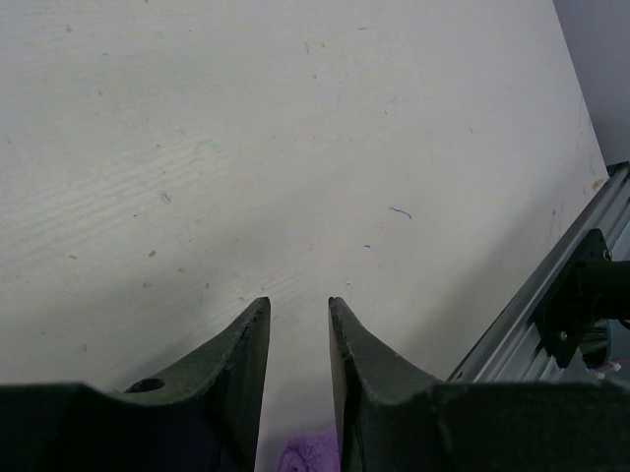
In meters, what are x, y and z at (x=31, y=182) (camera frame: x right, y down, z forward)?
(-0.124, -0.024, 0.162)

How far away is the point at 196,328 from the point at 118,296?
0.132ft

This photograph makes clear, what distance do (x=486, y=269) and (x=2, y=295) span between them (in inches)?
13.46

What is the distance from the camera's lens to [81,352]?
16.5 centimetres

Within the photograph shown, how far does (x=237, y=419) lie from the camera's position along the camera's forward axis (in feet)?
0.275

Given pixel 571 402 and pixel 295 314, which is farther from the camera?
pixel 295 314

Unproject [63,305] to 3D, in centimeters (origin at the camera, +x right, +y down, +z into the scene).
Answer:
(-11.1, 2.8, 16.3)

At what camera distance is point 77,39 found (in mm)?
179

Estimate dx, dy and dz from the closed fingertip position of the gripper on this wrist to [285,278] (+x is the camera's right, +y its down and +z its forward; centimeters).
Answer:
(-1.3, -0.1, 7.9)

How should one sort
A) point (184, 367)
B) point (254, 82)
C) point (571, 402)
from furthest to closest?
point (254, 82)
point (184, 367)
point (571, 402)

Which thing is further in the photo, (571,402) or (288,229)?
(288,229)

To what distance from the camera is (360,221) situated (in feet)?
0.876

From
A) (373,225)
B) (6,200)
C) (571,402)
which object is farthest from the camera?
(373,225)

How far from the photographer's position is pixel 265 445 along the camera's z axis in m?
0.208

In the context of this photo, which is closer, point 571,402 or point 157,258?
point 571,402

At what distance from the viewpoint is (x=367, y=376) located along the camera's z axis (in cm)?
7.5

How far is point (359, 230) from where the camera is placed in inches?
10.45

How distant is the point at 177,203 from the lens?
0.196 m

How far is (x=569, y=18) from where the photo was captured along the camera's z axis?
1.820 ft

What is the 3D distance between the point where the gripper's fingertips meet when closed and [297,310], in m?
0.083

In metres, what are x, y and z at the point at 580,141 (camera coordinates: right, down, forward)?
(0.351, -0.133, 0.515)

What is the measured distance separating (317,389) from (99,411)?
208 millimetres

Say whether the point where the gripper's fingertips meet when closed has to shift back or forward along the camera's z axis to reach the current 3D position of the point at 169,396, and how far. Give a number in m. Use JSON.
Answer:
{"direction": "back", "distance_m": 0.087}

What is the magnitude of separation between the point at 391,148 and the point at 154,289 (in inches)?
7.76

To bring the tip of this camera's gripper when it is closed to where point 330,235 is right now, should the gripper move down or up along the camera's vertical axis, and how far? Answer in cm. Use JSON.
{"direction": "up", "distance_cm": 2.7}

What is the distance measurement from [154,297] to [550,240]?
0.420 m

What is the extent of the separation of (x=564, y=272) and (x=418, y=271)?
0.745 ft
